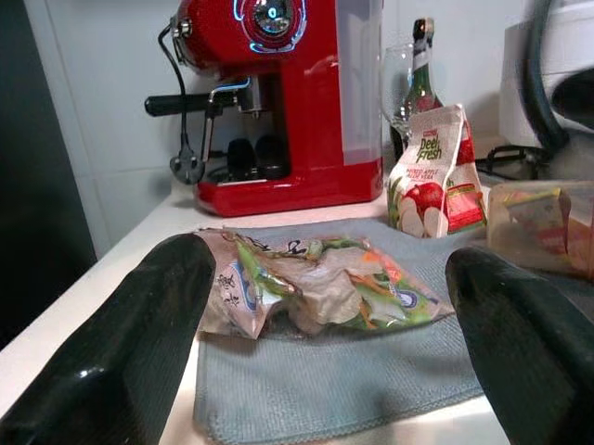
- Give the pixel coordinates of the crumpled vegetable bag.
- (312, 288)
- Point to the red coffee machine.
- (277, 103)
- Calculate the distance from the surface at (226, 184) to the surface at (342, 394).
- ~37.0 centimetres
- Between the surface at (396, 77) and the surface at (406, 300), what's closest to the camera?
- the surface at (406, 300)
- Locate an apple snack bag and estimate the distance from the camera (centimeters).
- (437, 171), 33.8 centimetres
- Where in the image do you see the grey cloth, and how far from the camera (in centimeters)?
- (354, 388), 16.7 centimetres
